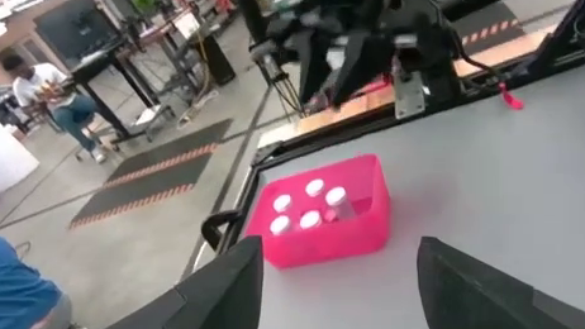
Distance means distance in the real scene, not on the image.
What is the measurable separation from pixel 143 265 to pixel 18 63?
4001 millimetres

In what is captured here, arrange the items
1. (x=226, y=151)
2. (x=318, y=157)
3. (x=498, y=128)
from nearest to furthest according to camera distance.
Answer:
(x=498, y=128), (x=318, y=157), (x=226, y=151)

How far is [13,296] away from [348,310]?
6.064 ft

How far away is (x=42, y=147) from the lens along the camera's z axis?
17.726ft

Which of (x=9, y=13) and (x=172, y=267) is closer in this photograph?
(x=172, y=267)

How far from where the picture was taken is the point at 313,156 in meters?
0.76

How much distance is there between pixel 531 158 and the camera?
49.5 cm

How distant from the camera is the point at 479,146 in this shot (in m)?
0.56

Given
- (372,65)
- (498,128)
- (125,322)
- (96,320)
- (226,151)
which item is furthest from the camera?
(226,151)

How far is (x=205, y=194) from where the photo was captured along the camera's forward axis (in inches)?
107.55

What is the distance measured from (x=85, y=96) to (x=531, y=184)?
4.50 meters

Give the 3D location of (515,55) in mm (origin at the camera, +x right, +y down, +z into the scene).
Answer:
(385, -188, 700)

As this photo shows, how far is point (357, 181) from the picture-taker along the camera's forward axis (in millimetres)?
576

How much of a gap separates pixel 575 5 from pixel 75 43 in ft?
13.15

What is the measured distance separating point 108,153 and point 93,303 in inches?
100.87

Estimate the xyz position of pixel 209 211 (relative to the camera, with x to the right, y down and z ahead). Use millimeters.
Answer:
(-509, 295, 2533)

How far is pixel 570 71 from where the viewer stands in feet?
1.93

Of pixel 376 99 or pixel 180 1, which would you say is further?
pixel 180 1

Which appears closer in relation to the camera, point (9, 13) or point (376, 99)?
point (376, 99)

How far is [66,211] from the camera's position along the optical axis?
378.4cm

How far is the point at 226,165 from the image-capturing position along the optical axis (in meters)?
2.94

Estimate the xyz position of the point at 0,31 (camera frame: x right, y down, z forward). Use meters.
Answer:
(-3.394, -1.550, 4.886)

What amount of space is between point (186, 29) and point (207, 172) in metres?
1.91
